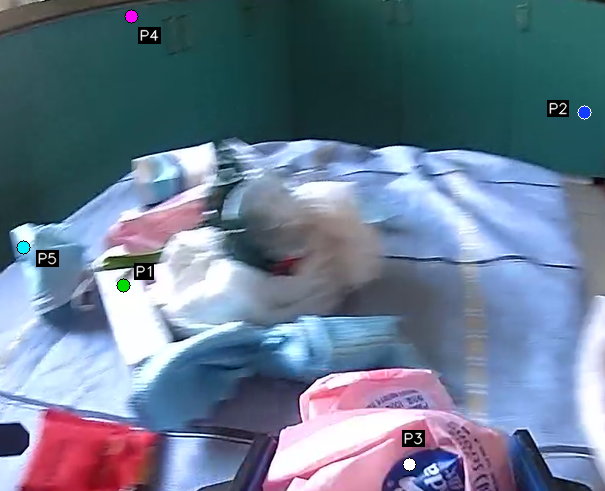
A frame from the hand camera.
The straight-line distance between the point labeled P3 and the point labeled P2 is 71.3 inches.
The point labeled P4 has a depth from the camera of 38.1 inches.
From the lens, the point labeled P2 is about 58.7 inches away.
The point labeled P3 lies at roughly 3.4 inches from the camera.
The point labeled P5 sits 12.1 inches from the camera.
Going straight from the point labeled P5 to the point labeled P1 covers 4.1 inches.
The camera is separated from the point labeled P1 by 10.9 inches.
